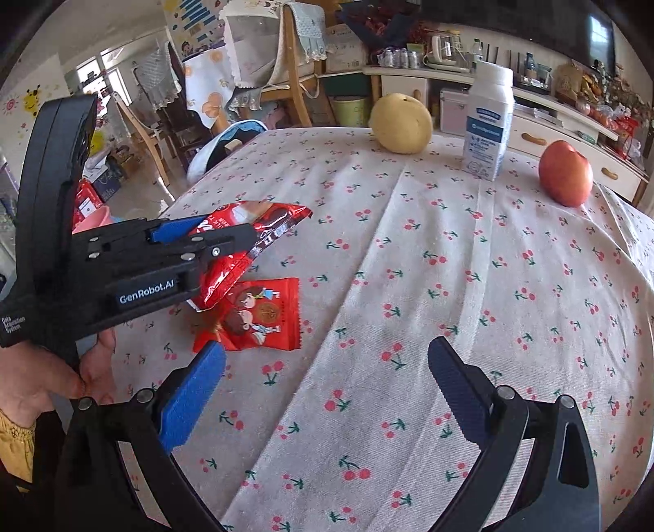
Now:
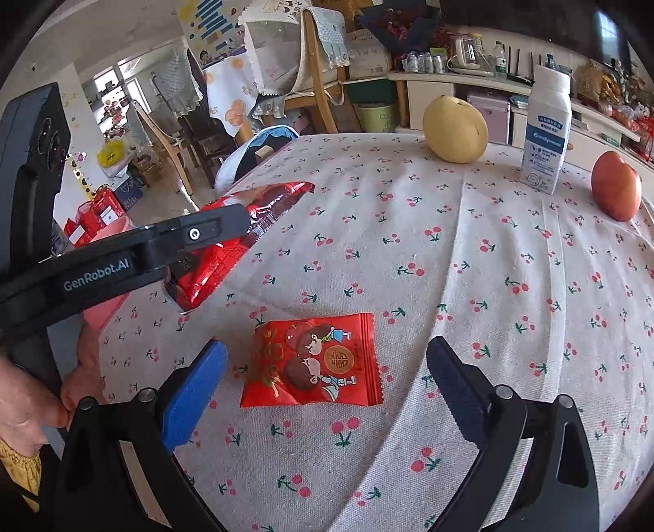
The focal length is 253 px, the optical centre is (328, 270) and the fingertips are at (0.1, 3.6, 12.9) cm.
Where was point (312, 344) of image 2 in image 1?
[247, 300]
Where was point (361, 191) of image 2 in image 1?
[308, 180]
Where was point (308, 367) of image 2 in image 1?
[242, 317]
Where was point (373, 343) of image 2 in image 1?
[298, 301]
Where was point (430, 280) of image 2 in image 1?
[352, 252]
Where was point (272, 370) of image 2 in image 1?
[216, 321]
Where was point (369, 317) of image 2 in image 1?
[295, 281]
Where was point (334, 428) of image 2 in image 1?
[264, 370]
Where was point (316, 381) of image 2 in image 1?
[247, 328]
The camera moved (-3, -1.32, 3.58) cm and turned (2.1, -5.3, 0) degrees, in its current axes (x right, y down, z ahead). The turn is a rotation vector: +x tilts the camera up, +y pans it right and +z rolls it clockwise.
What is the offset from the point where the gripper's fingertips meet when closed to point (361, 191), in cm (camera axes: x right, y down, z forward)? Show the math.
Same point in image 1: (308, 180)
Lens distortion: too large to triangulate
Depth by eye: about 24.4 cm
Right of the camera: about 3.3 cm
Down from the camera: about -8.0 cm
Offset = (right, down, depth) - fingertips = (3.3, -8.0, 24.4) - (0.1, 3.6, 12.9) = (3.2, -11.6, 11.5) cm
Between the fingers? no
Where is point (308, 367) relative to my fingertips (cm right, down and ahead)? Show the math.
Same point in image 1: (242, 317)
Lens distortion: small
With the camera's turn undone = (242, 317) rotated by (-2.1, 5.3, 0) degrees = (267, 325)
Shift in y = 325 - 367 = -42 px
Pixels from centre = 325 - 270 = 55 px
Depth = (focal length * move down - pixels from centre * move ahead) / shift = (253 * (-1.32) - 55 * 3.58) / (-42) = (-333.96 - 196.9) / (-42) = -530.86 / (-42) = 12.6 cm
Right of the camera: about -1.1 cm
Down from the camera: about 5.1 cm
Offset = (right, down, depth) - fingertips = (-1.1, 5.1, 12.6) - (0.1, 3.6, 12.9) = (-1.2, 1.5, -0.3) cm
Between the fingers? maybe
